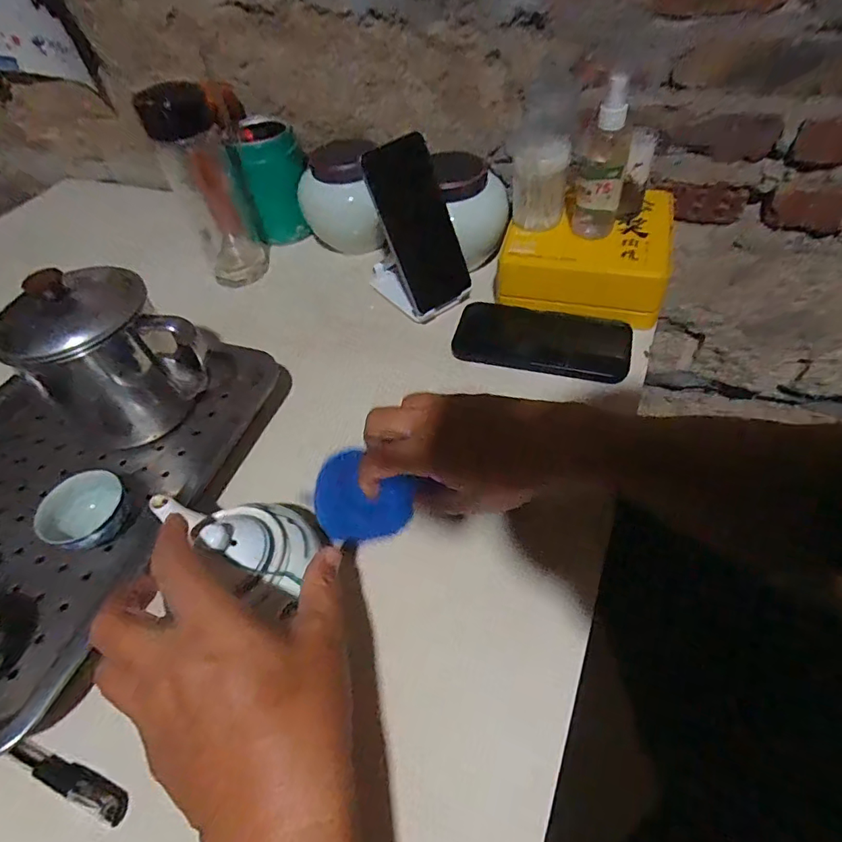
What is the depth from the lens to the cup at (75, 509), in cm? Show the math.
Edge pixels: (34, 515), (128, 515)
True span across the line of sight ~ 7.0 cm
Span in the image = 128 - 34 = 94 px
Focal length ~ 500 px
Distance from the camera = focal length * true span / span in the image = 500 * 7.0 / 94 = 37.2 cm
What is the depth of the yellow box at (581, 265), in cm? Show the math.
Edge pixels: (497, 262), (672, 262)
True span across the line of sight ~ 18.8 cm
Span in the image = 672 - 497 = 175 px
Distance from the camera = focal length * true span / span in the image = 500 * 18.8 / 175 = 53.7 cm
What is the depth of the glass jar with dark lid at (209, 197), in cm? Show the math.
Edge pixels: (166, 80), (260, 279)
True span across the line of sight ~ 25.1 cm
Span in the image = sqrt((260 - 166)**2 + (279 - 80)**2) = 220 px
Distance from the camera = focal length * true span / span in the image = 500 * 25.1 / 220 = 57.0 cm
